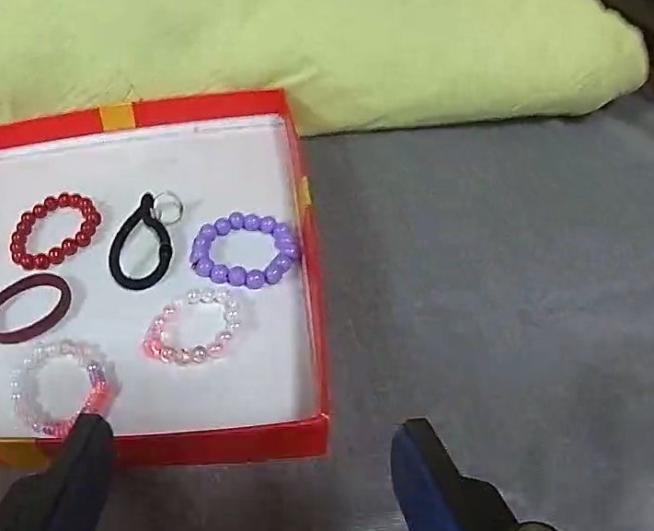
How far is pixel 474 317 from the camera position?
28.4cm

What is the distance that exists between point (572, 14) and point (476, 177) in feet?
0.538

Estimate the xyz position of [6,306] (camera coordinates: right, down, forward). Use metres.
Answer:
(-0.176, 0.023, 0.276)

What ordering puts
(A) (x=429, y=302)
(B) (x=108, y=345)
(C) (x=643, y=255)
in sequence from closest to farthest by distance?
(B) (x=108, y=345) < (A) (x=429, y=302) < (C) (x=643, y=255)

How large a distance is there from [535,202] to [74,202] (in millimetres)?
299

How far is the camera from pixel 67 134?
1.264ft

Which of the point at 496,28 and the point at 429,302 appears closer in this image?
the point at 429,302

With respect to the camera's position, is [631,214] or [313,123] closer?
[631,214]

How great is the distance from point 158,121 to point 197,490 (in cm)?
27.6

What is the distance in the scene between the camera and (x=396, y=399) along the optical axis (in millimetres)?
247

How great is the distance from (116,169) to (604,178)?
13.79 inches

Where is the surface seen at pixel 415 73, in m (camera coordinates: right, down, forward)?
(0.066, -0.137, 0.387)

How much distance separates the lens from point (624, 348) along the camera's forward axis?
0.880ft

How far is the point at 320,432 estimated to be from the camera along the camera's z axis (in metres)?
0.209

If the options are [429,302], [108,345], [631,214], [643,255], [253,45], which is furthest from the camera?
[253,45]

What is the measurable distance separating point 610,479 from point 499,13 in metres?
0.329

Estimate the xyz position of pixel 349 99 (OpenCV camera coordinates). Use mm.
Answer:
(18, -118, 392)

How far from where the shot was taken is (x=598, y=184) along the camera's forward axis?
0.373 m

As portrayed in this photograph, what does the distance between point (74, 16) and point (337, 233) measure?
0.830 ft

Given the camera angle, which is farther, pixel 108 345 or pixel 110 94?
pixel 110 94

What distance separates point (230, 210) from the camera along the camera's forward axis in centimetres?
33.3

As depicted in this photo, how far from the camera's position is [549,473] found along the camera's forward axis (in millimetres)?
219

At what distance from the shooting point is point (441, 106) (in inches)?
15.83
